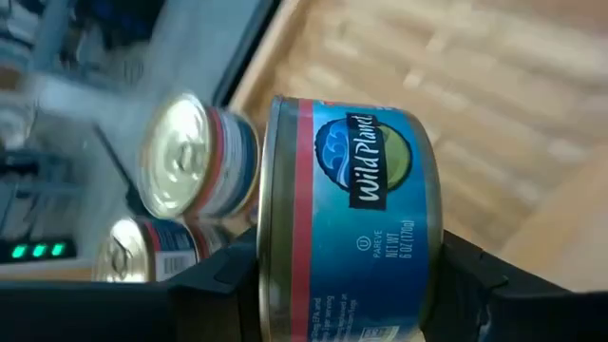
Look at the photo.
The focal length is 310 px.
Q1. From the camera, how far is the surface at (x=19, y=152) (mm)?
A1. 2708 mm

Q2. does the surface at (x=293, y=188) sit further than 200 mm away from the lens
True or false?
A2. False

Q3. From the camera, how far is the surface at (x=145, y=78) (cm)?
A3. 216.5 cm

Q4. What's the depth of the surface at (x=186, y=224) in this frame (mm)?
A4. 240 mm

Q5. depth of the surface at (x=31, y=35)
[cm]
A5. 214.6 cm

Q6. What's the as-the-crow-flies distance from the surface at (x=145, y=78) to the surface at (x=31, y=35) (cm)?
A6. 84.8 cm

